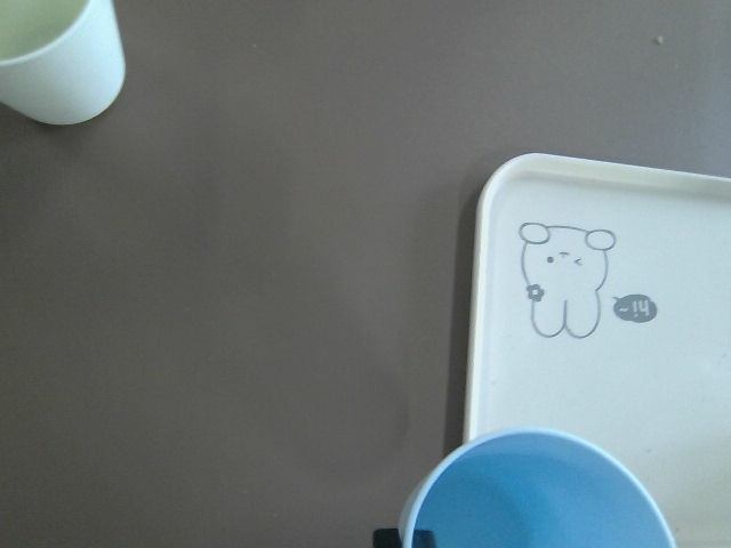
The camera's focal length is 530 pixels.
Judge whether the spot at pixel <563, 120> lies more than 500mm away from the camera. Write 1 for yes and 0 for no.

0

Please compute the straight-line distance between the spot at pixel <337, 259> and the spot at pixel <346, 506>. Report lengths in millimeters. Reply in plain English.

Around 125mm, point to point.

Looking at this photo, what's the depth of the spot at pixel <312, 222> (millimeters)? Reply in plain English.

Depth: 278mm.

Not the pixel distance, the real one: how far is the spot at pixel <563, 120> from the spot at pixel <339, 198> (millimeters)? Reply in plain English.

approx 143mm

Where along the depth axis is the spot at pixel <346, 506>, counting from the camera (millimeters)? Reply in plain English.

The camera is 267mm from the spot at pixel <346, 506>.

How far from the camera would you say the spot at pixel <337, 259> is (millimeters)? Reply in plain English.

It's 279mm away.

